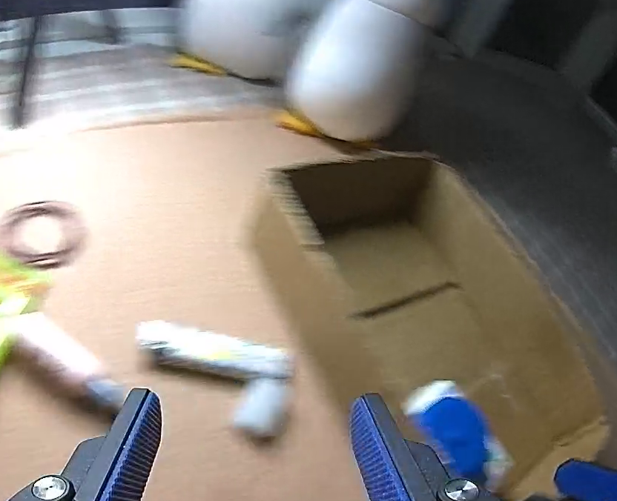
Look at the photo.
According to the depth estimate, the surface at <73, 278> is 10.0 in from the camera.
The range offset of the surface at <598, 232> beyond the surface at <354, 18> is 10.4 in.
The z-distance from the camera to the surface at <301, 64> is 15.7 in.
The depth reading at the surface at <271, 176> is 10.9 in.
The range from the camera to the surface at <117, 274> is 10.5 in.
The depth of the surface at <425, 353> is 12.4 in.
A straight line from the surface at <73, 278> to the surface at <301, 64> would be 10.9 in long.
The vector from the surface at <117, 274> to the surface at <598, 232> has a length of 27.0 in.
